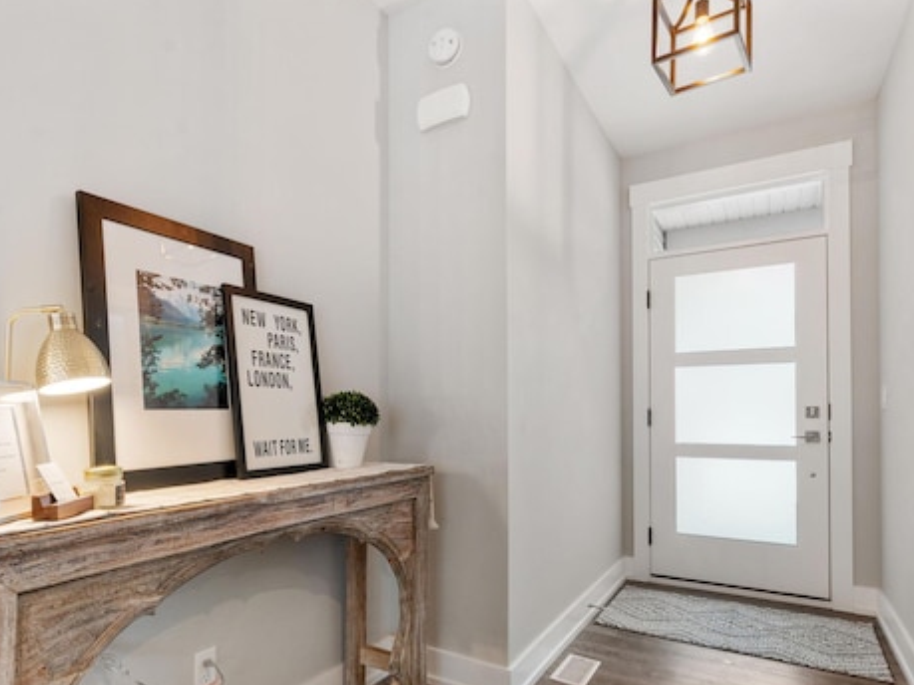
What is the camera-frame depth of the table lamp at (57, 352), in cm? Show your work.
Edge pixels: (4, 368), (110, 368)
True size parallel to the image plane ≈ 20.4 cm
Apparent size = 110 - 4 = 106 px
Focal length ≈ 590 px
Depth = focal length * true size / apparent size = 590 * 20.4 / 106 = 113.5 cm
